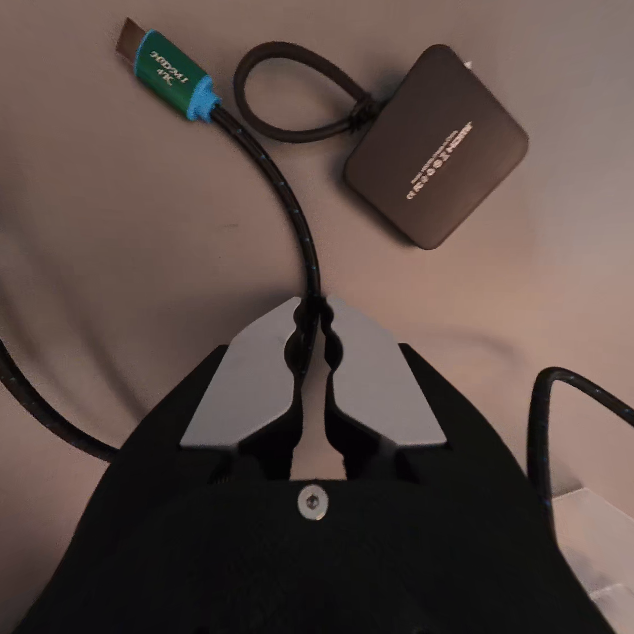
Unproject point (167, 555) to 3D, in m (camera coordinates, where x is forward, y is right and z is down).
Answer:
(0.044, -0.024, 0.039)

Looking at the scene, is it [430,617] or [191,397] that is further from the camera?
[191,397]

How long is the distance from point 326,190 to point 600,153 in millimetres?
146

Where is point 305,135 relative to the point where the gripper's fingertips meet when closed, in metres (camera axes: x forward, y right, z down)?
(-0.026, -0.004, -0.074)

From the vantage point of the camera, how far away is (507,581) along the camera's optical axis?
4.1 centimetres

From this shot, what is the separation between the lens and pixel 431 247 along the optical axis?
0.130 meters

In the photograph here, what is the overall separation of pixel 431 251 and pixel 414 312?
3.5 cm

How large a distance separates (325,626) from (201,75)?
0.170 meters

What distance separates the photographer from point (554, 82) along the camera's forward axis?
0.132m

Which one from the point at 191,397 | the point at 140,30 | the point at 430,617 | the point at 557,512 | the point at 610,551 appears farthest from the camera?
the point at 557,512

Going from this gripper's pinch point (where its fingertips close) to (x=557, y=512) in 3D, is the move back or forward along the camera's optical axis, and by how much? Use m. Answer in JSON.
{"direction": "forward", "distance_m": 0.032}

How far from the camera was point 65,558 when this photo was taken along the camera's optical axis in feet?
0.153

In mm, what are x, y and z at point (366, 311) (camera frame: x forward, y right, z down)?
(150, 28, -3)

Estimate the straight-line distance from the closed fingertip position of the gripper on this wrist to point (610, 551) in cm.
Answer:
21.6

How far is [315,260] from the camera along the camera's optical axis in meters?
0.136

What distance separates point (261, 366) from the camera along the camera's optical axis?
87 mm

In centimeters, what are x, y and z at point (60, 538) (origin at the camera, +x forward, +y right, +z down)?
(16.7, -16.1, 13.9)

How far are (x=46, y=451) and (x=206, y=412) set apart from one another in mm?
160

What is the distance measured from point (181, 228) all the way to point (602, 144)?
223 millimetres

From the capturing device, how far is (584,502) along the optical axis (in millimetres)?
176

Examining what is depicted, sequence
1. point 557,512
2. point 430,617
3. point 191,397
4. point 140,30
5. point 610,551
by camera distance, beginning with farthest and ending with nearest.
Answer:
point 557,512
point 610,551
point 140,30
point 191,397
point 430,617

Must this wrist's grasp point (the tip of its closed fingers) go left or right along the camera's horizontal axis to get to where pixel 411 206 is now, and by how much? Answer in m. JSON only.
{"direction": "right", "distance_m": 0.045}

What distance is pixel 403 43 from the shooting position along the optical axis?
0.406 ft

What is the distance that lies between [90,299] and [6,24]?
0.118 metres

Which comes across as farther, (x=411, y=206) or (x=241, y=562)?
(x=411, y=206)

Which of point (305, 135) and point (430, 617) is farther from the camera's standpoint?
point (305, 135)

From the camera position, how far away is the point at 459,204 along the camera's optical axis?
123 mm
